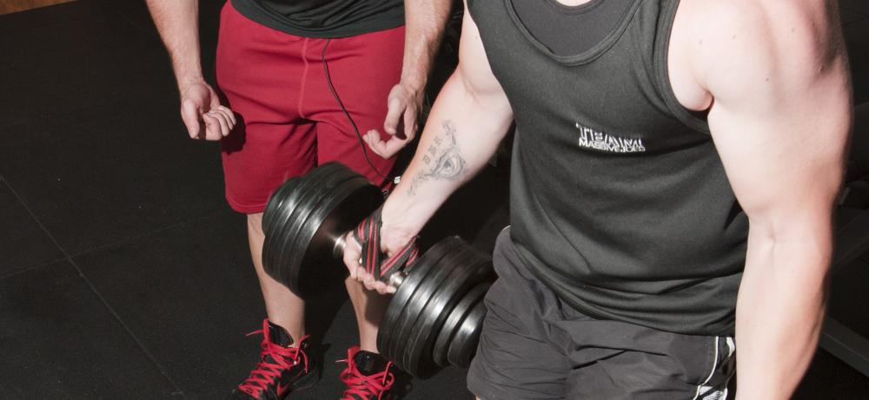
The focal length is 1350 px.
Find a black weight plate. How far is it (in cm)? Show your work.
Location: (442, 308)
Endpoints: (407, 369), (477, 250)
Size in pixels = sqrt((477 - 407)^2 + (369 - 250)^2) = 138 px
Actual size: about 21.5 cm
Distance = focal length * actual size / size in pixels = 1350 * 21.5 / 138 = 210.3 cm
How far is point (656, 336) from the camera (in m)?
1.828
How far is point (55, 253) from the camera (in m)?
3.047
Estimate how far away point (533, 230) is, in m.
1.909
